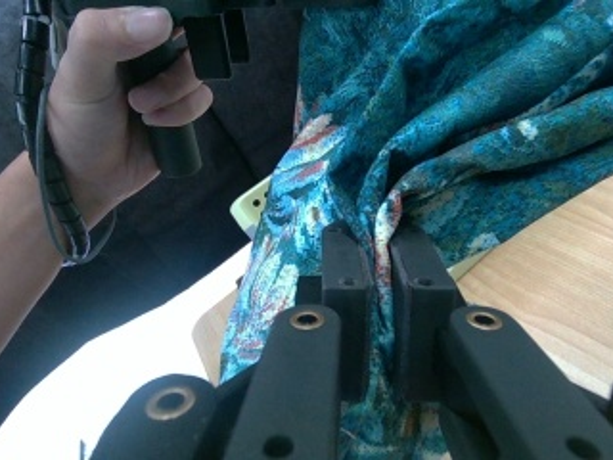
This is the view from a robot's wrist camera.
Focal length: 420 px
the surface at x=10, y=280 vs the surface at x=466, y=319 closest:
The surface at x=466, y=319
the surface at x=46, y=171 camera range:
21.5 centimeters
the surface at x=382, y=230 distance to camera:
9.3 centimeters
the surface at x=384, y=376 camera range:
8.7 centimeters
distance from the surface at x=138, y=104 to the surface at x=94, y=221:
8.1 centimeters
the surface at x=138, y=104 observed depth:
20.8 centimeters
